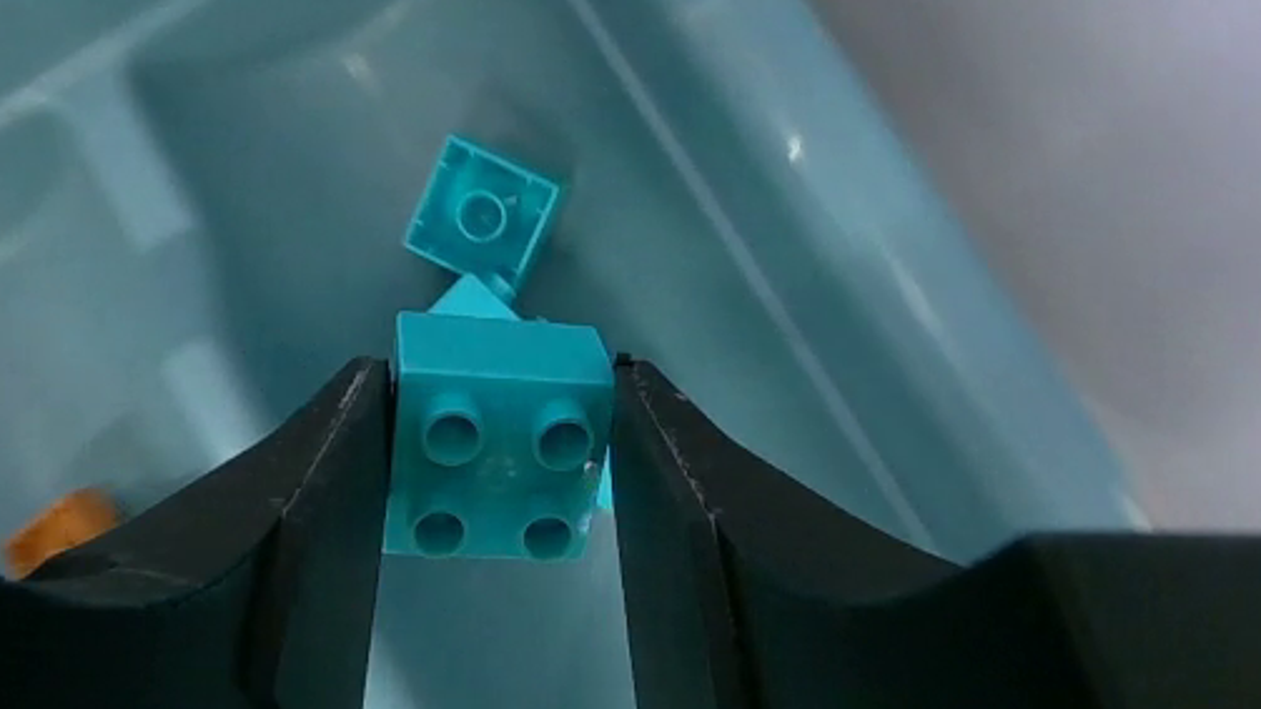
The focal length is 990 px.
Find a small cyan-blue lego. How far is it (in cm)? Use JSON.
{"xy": [487, 209], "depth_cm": 24.5}
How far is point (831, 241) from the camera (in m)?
0.18
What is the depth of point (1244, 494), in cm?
23.1
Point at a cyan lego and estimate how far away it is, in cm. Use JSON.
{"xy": [502, 399], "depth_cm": 13.4}
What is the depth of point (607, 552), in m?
0.24
